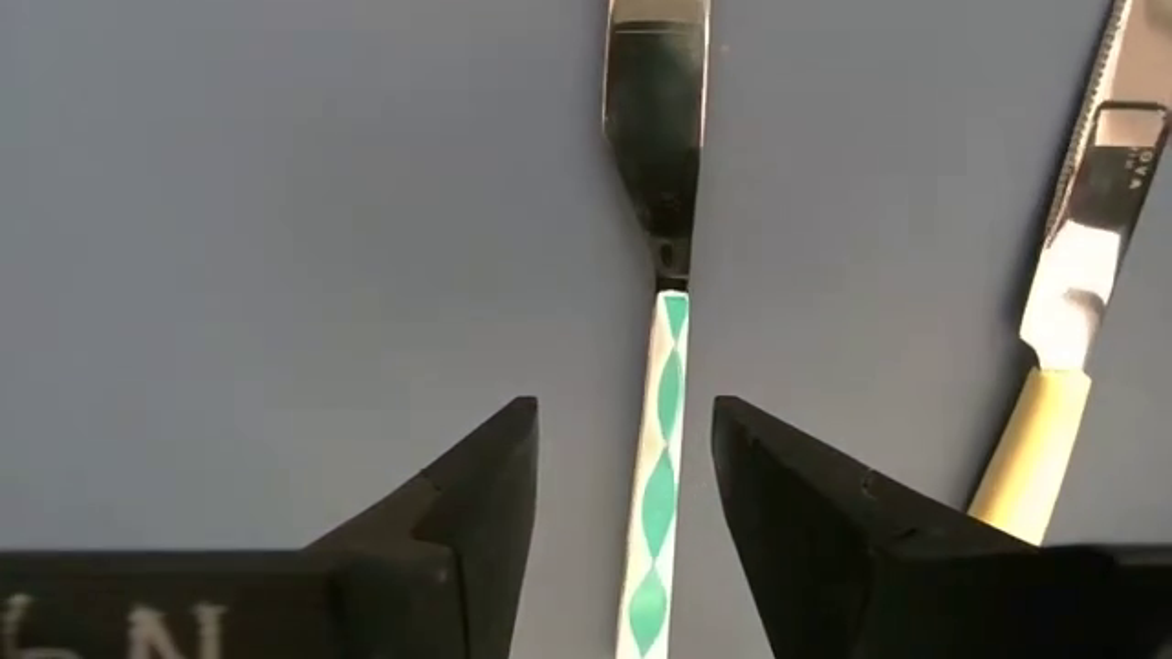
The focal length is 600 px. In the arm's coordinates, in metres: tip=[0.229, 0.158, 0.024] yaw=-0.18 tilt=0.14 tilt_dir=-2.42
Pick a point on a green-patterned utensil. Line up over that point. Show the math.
Green-patterned utensil: pixel (654, 465)
Where the gripper would land: (640, 356)
Error right in the image ≈ 0.005 m
Error up in the image ≈ -0.027 m
Image right, in the arm's axes = (cos(yaw), sin(yaw)) = (cos(-0.18), sin(-0.18)) = (0.984, -0.179)
Image up, in the arm's axes = (-sin(yaw), cos(yaw)) = (0.179, 0.984)
Move = error right × image right + error up × image up = 0.005 × (0.984, -0.179) + (-0.027) × (0.179, 0.984) = (0.000, -0.027) m
Goal = tip + move = (0.229, 0.158) + (0.000, -0.027) = (0.229, 0.131) m
Distance to move = √(0.000² + (-0.027)²) = 0.027 m
Lined up before the move (within 0.02 m)? 0.027 ≥ 0.02, so no
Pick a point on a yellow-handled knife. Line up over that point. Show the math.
Yellow-handled knife: pixel (1053, 396)
Where the gripper would land: (640, 356)
Error right in the image ≈ 0.091 m
Error up in the image ≈ -0.006 m
Image right, in the arm's axes = (cos(yaw), sin(yaw)) = (cos(-0.18), sin(-0.18)) = (0.984, -0.179)
Image up, in the arm's axes = (-sin(yaw), cos(yaw)) = (0.179, 0.984)
Move = error right × image right + error up × image up = 0.091 × (0.984, -0.179) + (-0.006) × (0.179, 0.984) = (0.088, -0.022) m
Goal = tip + move = (0.229, 0.158) + (0.088, -0.022) = (0.317, 0.136) m
Distance to move = √(0.088² + (-0.022)²) = 0.091 m
Lined up before the move (within 0.02 m)? 0.091 ≥ 0.02, so no
